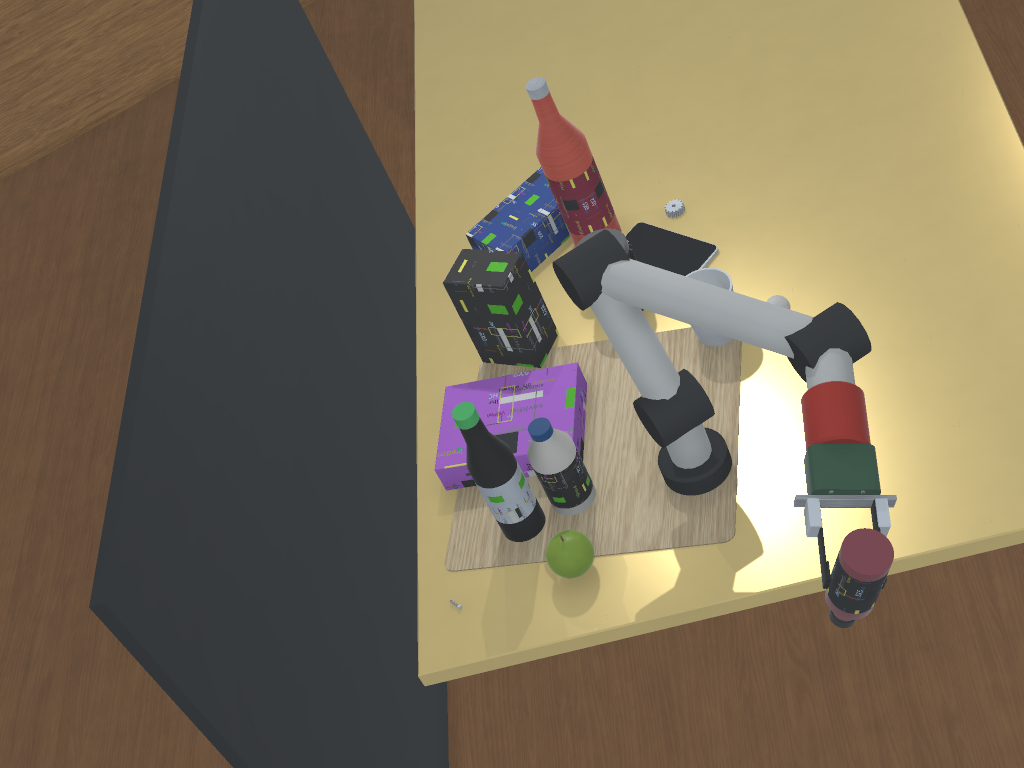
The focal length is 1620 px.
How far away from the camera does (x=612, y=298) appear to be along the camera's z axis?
6.415 ft

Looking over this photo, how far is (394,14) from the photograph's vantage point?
4.83 metres

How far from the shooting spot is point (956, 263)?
86.50 inches

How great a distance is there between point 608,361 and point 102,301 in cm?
240.3

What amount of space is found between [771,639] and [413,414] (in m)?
0.91

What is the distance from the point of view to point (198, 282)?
243.2 cm

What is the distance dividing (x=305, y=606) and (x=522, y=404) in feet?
1.76

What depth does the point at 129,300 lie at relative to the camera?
14.126 feet

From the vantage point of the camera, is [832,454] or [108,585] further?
[108,585]

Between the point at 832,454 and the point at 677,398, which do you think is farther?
the point at 677,398

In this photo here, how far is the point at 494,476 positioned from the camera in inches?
79.82

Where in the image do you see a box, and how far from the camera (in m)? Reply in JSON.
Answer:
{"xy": [501, 307], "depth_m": 2.251}

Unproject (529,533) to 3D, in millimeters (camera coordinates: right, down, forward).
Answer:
(23, 195, 2112)

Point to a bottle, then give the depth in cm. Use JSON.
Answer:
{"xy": [559, 468], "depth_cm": 205.8}

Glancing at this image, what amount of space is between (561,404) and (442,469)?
0.604 feet

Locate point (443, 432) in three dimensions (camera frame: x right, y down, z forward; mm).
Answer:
(-95, 67, 2239)

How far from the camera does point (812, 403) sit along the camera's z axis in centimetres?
179.8

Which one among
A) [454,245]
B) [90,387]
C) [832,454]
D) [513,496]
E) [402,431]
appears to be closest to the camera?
[832,454]

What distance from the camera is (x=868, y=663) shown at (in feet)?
9.29
